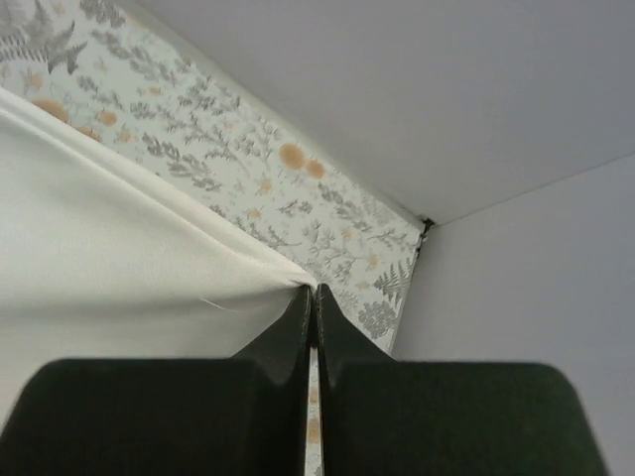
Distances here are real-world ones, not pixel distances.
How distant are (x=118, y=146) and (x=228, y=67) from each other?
19.9cm

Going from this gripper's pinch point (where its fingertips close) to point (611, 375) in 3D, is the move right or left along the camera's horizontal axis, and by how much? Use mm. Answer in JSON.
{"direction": "right", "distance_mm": 267}

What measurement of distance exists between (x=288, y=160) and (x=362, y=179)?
0.436 ft

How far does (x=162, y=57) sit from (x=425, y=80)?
1.084 feet

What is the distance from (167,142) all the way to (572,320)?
1.622ft

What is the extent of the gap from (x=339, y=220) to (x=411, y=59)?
9.08 inches

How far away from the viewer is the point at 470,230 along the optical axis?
0.608 metres

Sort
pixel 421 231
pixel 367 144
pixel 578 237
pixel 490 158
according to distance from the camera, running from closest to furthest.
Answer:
pixel 578 237
pixel 490 158
pixel 367 144
pixel 421 231

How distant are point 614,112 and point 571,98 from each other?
4.7 cm

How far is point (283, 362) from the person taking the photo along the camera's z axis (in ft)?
0.254

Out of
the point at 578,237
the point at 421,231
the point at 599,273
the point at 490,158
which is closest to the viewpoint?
the point at 599,273

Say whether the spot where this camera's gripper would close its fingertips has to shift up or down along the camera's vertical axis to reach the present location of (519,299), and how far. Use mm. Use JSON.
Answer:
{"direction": "down", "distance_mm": 51}

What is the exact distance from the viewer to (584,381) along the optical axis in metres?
0.364

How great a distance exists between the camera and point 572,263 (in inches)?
17.19

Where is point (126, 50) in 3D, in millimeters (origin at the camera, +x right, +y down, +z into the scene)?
(-233, -234, 469)

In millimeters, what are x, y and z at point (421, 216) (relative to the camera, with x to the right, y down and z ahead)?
(179, -45, 676)

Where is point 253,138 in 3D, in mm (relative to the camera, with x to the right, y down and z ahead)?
(-88, -142, 531)

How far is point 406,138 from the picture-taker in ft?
1.786

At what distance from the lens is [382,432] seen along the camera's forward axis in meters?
0.030

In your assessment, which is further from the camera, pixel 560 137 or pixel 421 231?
pixel 421 231

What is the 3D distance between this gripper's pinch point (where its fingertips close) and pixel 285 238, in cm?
36.9

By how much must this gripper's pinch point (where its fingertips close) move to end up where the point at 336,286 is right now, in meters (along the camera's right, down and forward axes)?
(0.027, 0.041, 0.389)

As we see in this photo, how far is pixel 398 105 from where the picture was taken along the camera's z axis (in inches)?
19.84

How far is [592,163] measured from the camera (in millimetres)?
476

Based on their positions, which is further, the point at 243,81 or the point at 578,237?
the point at 243,81

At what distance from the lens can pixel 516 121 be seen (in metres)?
0.466

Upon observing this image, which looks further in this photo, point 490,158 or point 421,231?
point 421,231
